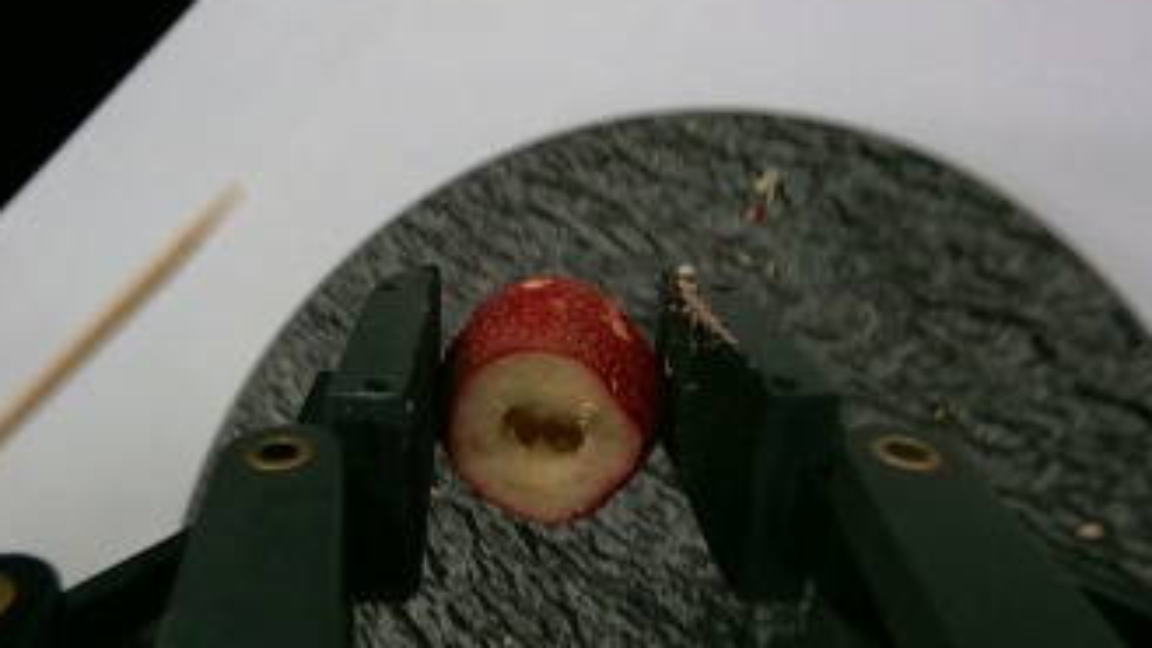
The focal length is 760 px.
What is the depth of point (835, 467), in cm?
7.2
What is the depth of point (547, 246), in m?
0.207
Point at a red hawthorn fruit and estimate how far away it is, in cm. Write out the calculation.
Pixel: (547, 359)
Edge pixels: (466, 480), (627, 319)
Size in pixels = sqrt((627 - 466)^2 + (480 - 319)^2) = 228 px
Physical size: about 3.0 cm
Depth = focal length * physical size / size in pixels = 760 * 3.0 / 228 = 10.0 cm
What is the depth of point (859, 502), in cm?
6.5
